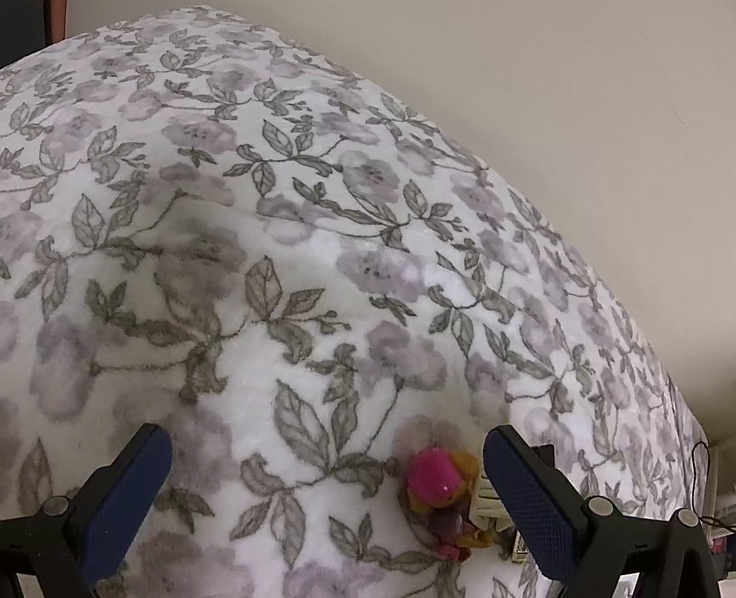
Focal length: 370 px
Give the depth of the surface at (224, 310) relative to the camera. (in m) About 0.219 meters.
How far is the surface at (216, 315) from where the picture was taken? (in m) About 0.216 meters.
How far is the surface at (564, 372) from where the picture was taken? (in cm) About 31.8 centimeters.
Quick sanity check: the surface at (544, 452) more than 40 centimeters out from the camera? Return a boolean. False
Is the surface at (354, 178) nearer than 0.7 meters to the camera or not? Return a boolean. True
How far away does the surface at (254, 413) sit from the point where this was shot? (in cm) About 19.7 centimeters.
